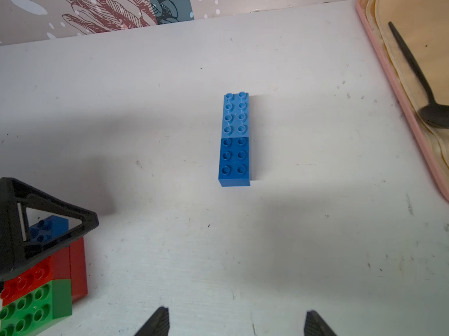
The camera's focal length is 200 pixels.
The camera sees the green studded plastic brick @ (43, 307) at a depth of 7 inches.
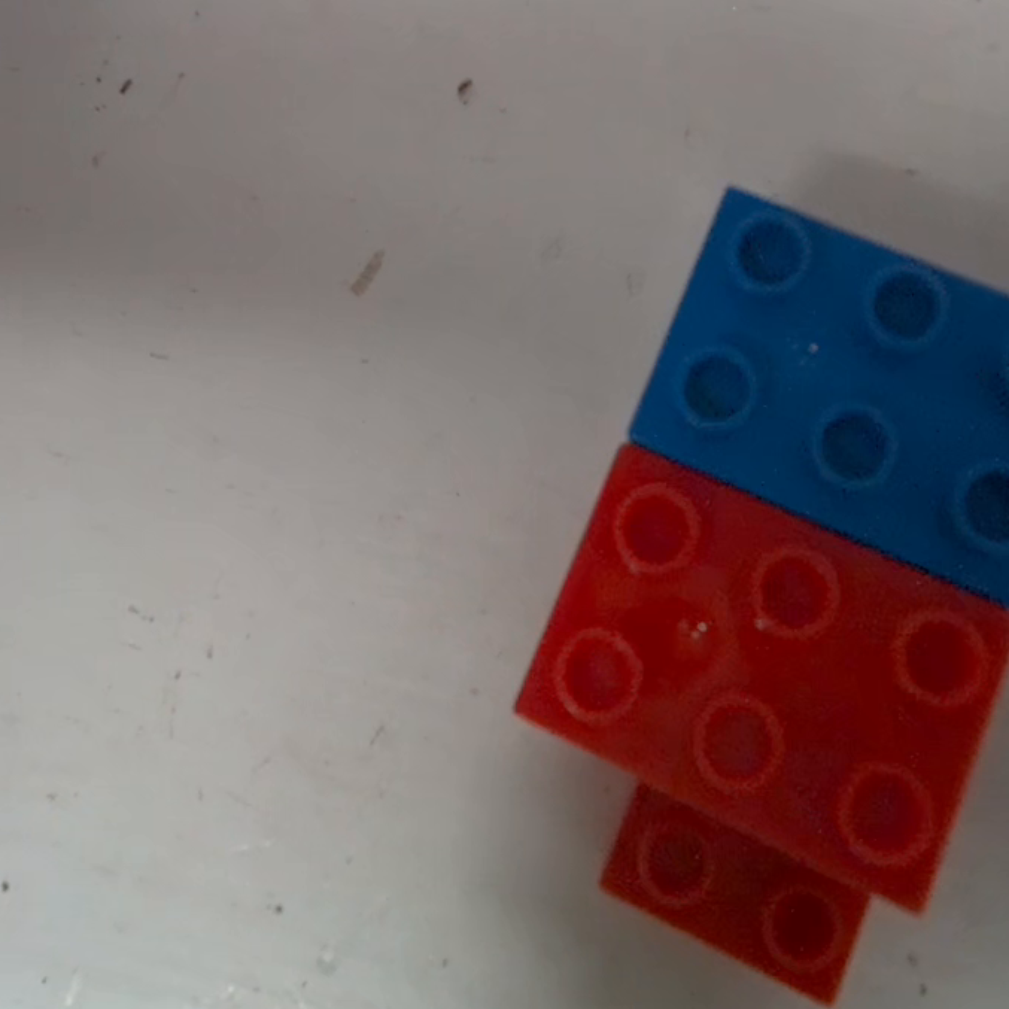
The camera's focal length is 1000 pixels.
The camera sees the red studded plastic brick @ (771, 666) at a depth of 4 inches.
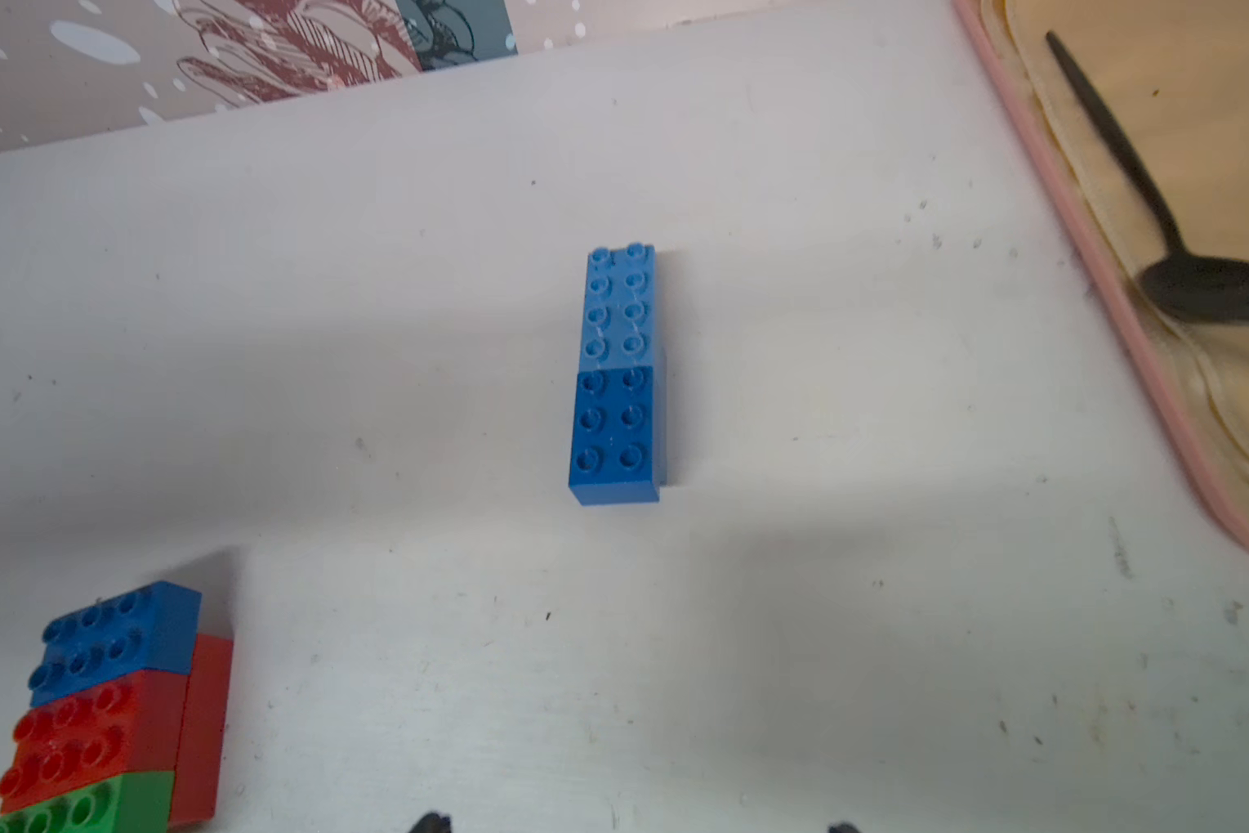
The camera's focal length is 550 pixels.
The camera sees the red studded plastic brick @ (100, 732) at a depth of 7 inches.
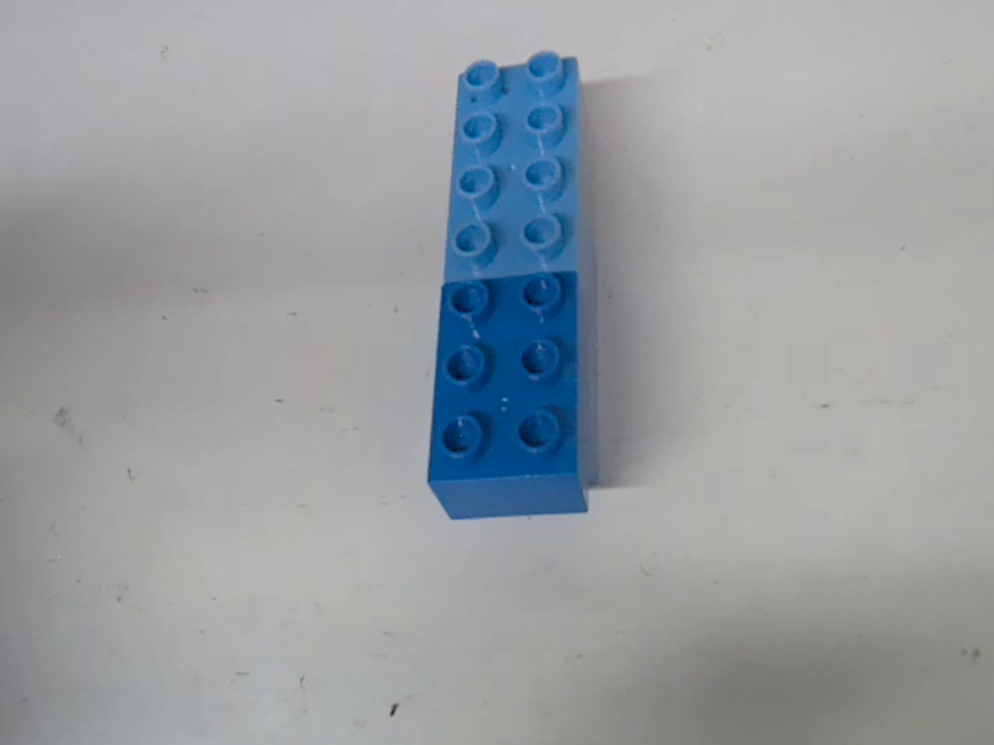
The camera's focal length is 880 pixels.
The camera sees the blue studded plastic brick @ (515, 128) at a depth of 8 inches.
